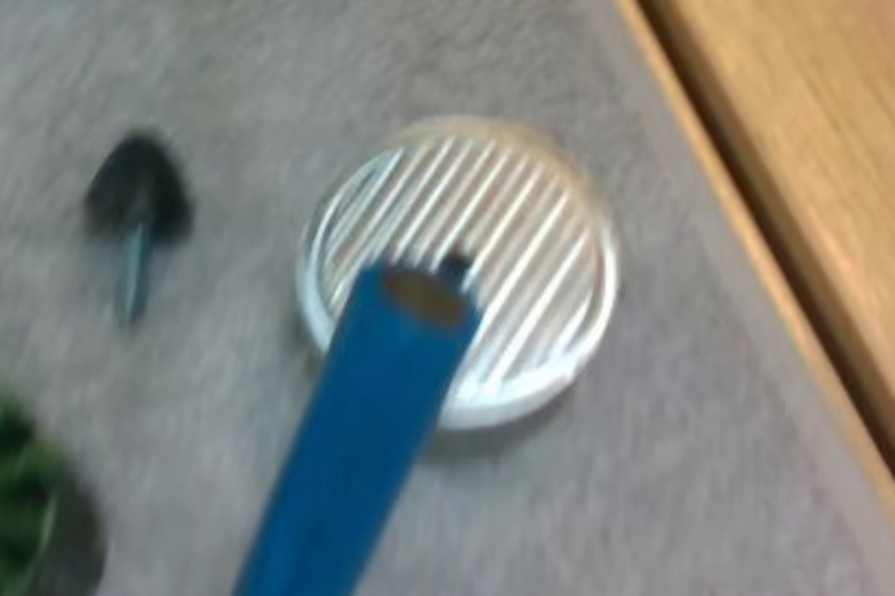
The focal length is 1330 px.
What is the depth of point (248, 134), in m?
0.240
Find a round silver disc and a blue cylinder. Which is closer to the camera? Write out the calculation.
Round silver disc: pixel (483, 191), depth ≈ 20.2 cm
Blue cylinder: pixel (406, 329), depth ≈ 17.1 cm
Depths: 17.1 < 20.2
Answer: blue cylinder
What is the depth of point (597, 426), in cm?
21.9
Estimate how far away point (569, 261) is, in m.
0.199
